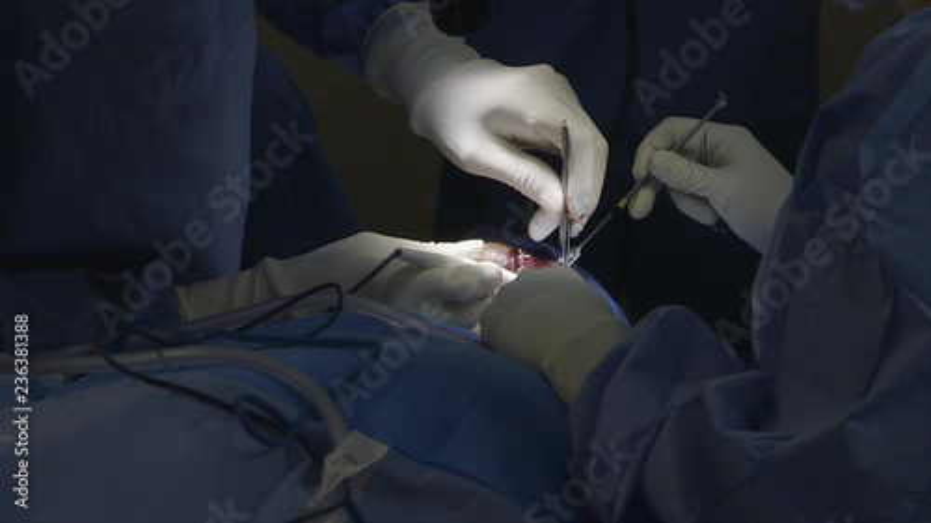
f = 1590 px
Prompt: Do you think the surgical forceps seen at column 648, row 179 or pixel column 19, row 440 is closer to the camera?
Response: Pixel column 19, row 440 sits closer.

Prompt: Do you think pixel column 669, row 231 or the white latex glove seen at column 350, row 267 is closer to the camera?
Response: The white latex glove seen at column 350, row 267 sits closer.

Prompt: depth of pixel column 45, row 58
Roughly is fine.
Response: Approximately 97 cm.

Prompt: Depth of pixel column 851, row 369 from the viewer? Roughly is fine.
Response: I'd say 79 cm.

